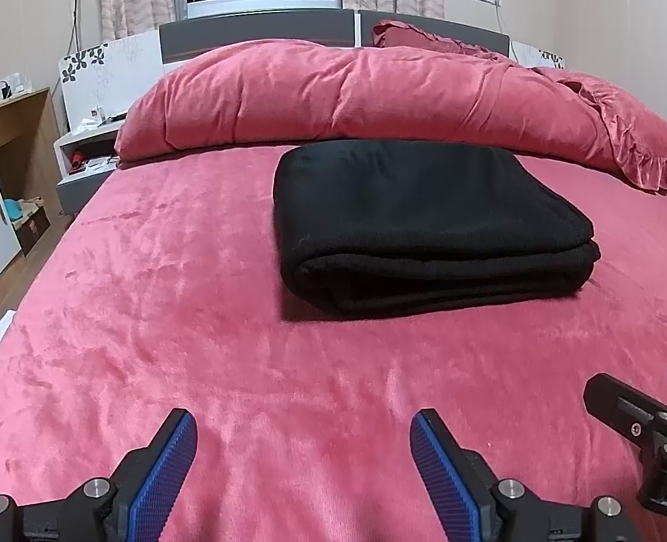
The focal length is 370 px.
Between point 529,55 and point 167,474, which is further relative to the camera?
point 529,55

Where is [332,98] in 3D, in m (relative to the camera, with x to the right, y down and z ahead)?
(0.004, -0.322, 0.636)

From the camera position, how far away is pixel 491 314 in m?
0.29

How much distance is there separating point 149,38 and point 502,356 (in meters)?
1.92

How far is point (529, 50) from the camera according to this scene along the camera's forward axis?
178.3 cm

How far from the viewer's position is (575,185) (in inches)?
24.07

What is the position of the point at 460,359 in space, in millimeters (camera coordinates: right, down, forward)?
(95, 63, 258)

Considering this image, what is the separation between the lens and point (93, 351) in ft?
0.83

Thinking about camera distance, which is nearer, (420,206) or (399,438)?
(399,438)

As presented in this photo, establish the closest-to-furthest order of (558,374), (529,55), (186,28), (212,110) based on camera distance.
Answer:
(558,374)
(212,110)
(186,28)
(529,55)

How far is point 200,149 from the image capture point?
0.69m

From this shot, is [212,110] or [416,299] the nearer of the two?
[416,299]

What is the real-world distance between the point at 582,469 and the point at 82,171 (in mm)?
1882

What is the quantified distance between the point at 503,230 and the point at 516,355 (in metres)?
0.10

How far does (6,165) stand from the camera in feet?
4.87

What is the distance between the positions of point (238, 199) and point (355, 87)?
1.141 ft

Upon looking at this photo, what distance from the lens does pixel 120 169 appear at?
680 mm

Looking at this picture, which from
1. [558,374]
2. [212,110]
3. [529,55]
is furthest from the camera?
[529,55]

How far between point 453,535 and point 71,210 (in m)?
1.86

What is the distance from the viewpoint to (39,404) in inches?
8.00

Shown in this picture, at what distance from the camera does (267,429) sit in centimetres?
21.0

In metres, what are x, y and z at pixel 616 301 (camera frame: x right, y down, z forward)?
(0.302, 0.022, 0.309)

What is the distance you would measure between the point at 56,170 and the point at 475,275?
2.24 metres
